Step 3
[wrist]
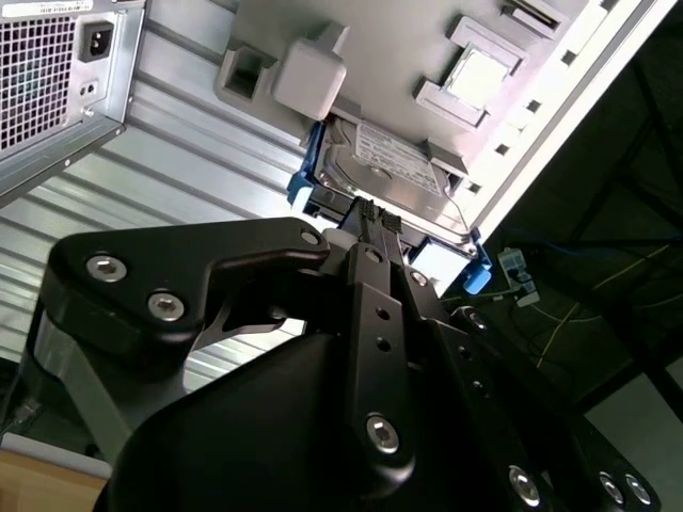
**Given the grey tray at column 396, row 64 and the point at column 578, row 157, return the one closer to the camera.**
grey tray at column 396, row 64

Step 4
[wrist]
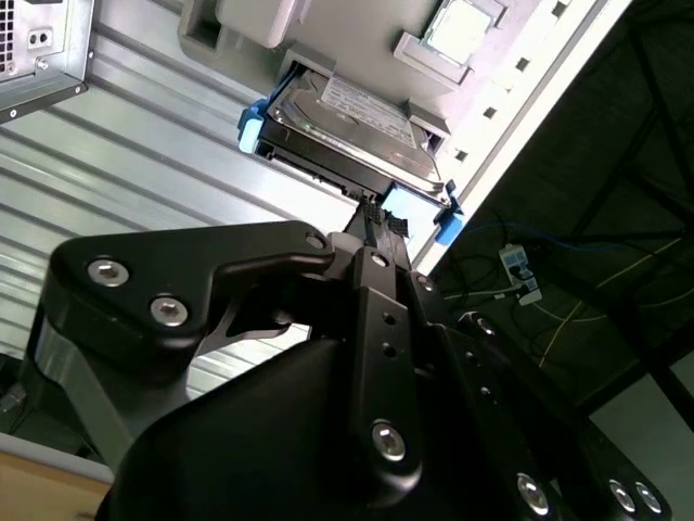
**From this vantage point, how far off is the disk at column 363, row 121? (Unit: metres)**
0.243

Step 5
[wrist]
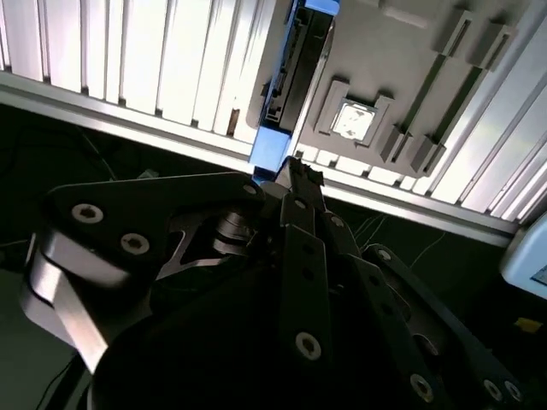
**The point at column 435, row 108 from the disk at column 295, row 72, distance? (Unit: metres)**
0.212

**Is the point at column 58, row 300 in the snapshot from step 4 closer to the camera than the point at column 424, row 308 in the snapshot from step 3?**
yes

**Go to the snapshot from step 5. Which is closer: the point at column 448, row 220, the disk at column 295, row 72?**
disk at column 295, row 72

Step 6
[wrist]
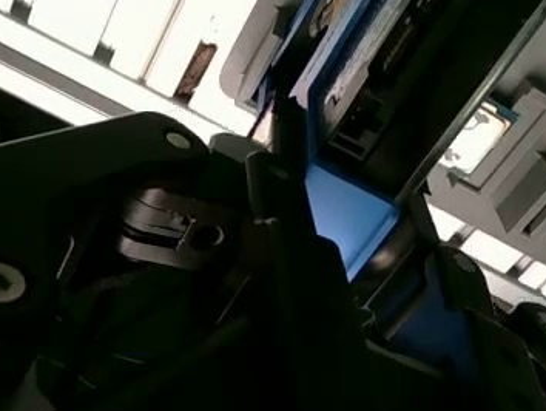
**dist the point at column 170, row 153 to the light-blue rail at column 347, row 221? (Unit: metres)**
0.041

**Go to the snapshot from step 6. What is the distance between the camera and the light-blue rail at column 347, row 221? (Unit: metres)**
0.128

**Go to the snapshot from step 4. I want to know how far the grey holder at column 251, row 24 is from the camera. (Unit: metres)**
0.182

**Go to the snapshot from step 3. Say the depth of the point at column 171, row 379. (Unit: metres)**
0.073

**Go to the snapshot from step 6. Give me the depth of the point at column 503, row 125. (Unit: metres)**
0.267

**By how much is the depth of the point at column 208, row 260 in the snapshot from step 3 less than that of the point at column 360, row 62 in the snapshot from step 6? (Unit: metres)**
0.042

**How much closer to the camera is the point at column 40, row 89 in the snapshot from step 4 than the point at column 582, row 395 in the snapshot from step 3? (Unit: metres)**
1.405

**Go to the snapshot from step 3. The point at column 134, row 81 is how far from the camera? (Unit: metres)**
0.337

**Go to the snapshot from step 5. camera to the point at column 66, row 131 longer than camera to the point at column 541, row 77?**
yes

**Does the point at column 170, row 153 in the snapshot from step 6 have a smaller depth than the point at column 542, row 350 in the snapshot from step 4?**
yes

